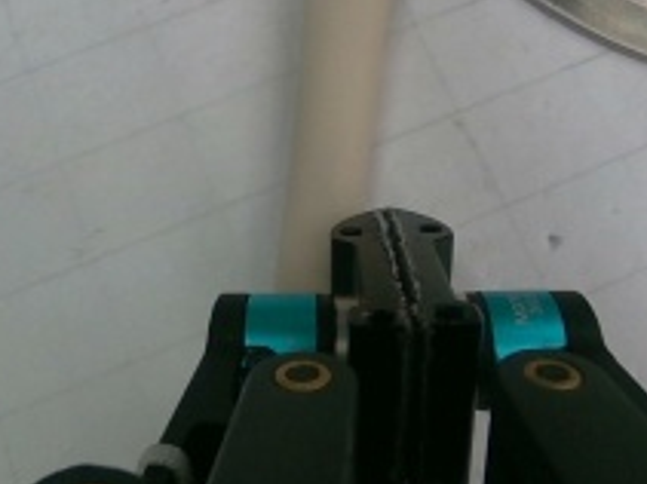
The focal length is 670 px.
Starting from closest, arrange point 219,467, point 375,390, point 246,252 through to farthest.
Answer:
point 219,467, point 375,390, point 246,252

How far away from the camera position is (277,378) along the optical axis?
0.069 m

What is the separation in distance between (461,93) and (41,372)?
0.292 feet

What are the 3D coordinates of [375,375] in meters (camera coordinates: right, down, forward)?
(0.006, 0.015, 0.077)

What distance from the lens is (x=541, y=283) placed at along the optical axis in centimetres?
11.5

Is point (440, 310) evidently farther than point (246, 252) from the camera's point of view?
No

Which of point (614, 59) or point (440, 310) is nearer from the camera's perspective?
point (440, 310)

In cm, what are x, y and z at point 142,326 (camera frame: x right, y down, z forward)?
(-3.0, 1.4, 11.1)

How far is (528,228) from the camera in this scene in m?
0.117

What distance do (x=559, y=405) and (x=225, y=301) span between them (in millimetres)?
43

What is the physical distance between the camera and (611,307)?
11.2 cm

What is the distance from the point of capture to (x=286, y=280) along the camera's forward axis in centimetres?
10.4

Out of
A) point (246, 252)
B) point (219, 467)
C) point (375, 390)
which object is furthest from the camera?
point (246, 252)

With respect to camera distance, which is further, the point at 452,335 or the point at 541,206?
the point at 541,206

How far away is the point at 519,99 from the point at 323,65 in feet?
0.121

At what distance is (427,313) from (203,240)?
50mm

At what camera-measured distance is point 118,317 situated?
11.2 centimetres

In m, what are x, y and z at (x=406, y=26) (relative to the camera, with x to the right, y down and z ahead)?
(0.016, -0.041, 0.127)

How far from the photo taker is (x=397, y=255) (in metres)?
0.090

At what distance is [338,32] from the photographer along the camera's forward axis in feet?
0.388

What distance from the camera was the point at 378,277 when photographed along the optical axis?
85mm

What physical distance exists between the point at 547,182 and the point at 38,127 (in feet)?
0.305

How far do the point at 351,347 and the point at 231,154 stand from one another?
5.2 centimetres
